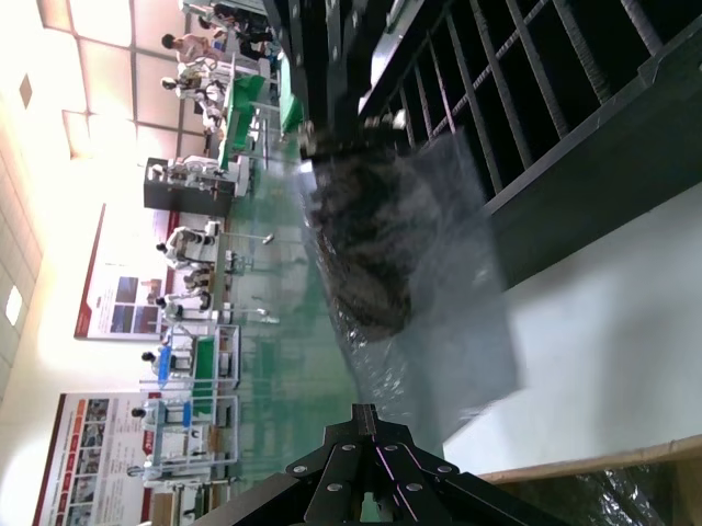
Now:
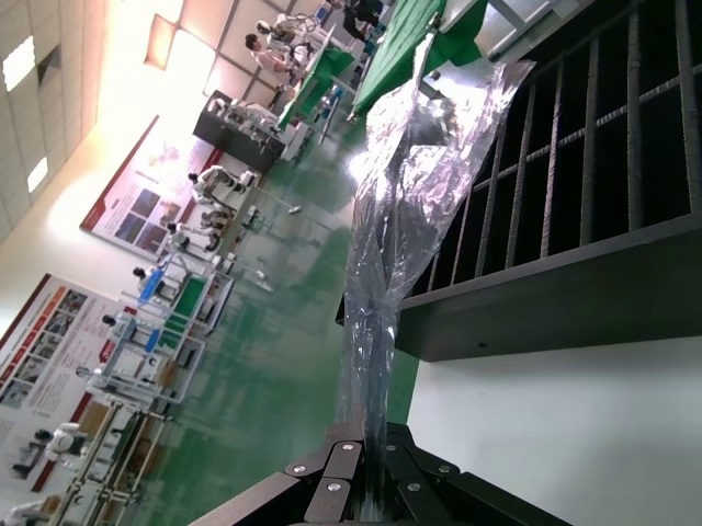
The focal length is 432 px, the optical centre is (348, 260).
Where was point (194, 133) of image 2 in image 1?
[146, 205]
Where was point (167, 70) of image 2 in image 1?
[94, 157]
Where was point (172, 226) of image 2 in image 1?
[161, 300]
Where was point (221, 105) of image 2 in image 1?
[159, 170]
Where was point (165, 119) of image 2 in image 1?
[112, 204]
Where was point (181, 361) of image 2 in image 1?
[221, 421]
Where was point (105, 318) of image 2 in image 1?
[134, 412]
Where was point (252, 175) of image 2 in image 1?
[216, 223]
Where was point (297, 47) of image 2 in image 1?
[208, 88]
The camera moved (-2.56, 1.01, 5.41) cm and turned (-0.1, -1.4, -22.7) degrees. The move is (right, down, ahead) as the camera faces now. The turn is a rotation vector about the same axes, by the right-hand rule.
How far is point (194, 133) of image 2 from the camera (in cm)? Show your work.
Match in image 1: (146, 205)
Lens distortion: small
With the camera's turn undone = (146, 205) rotated by (0.1, 1.4, 22.7) degrees = (195, 134)
Parallax in x = 195 - 194 = 1 px, too small to triangulate
Estimated depth ≈ 695.1 cm
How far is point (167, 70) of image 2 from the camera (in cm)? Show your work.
Match in image 1: (94, 157)
Lens distortion: small
With the camera's turn undone = (94, 157) rotated by (0.1, 1.4, 22.7) degrees = (166, 71)
Parallax in x = 166 - 167 = -1 px, too small to triangulate
Estimated depth ≈ 723.1 cm
